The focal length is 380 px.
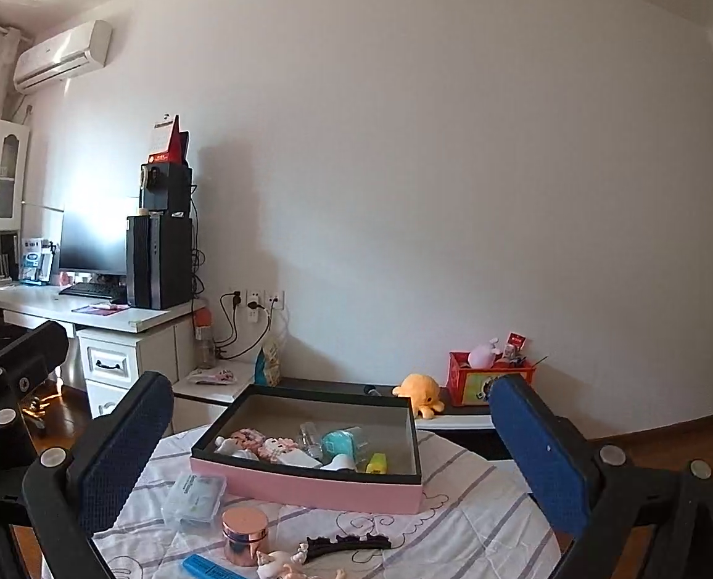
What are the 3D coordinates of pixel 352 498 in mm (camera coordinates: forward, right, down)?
(397, -1, 244)

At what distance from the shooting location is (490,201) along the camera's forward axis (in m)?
1.539

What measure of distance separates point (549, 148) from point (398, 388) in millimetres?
1254

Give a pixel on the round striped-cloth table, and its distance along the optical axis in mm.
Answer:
(466,512), 389 mm

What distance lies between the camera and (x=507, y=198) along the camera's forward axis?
5.031 ft

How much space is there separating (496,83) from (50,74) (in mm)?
2580

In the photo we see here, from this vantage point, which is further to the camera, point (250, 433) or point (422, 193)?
point (422, 193)

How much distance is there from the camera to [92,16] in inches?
60.98

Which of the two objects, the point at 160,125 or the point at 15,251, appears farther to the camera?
the point at 15,251

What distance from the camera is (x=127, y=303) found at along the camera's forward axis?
136.1cm

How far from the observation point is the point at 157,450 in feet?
1.523

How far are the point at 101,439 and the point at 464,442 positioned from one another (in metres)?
1.369

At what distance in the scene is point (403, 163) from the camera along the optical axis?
60.86 inches

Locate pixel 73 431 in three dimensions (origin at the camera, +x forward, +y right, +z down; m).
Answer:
(1.487, -1.460, 0.778)

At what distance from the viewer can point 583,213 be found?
151.5cm

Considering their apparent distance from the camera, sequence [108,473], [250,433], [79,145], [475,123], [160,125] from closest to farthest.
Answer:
[108,473], [250,433], [160,125], [475,123], [79,145]

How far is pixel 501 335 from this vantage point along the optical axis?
62.59 inches

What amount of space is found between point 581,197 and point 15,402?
189.6 cm
